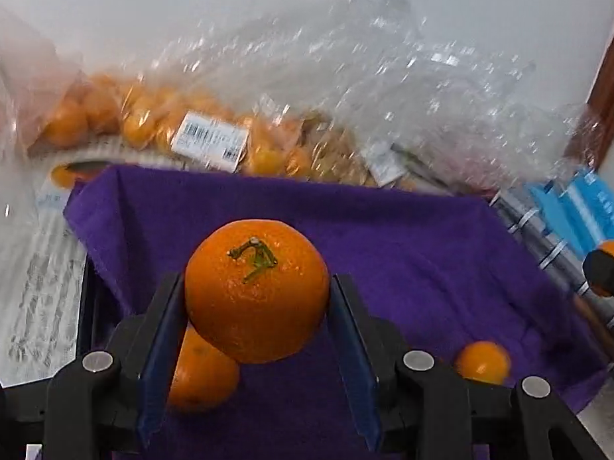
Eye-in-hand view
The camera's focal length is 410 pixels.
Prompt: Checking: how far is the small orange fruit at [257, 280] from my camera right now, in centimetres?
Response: Approximately 10.3 cm.

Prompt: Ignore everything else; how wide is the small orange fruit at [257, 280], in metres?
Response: I'd say 0.040 m.

